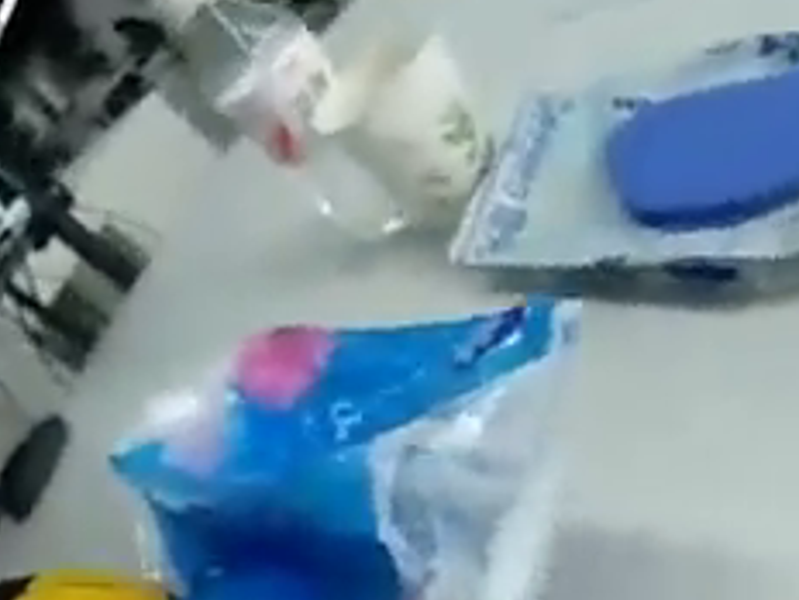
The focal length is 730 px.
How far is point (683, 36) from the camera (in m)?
0.323
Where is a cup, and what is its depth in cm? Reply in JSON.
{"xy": [397, 115], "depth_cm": 29.2}
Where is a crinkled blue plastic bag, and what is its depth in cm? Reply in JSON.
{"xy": [304, 563], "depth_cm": 15.3}
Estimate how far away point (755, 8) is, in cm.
29.9
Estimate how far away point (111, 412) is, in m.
0.526
